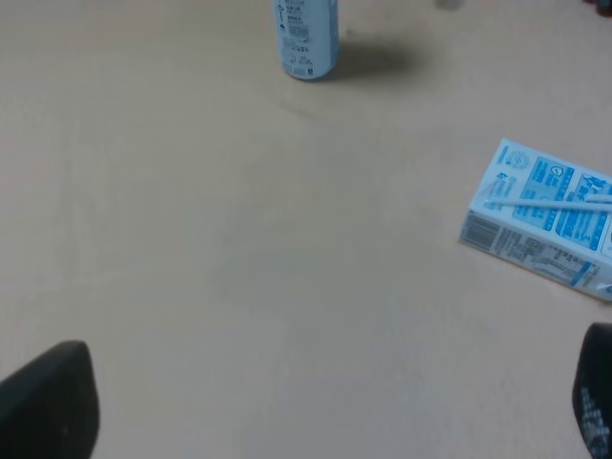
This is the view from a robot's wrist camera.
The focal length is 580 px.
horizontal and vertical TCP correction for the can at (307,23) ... Left 0.4 cm, up 5.0 cm
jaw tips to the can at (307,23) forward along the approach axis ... 34.9 cm
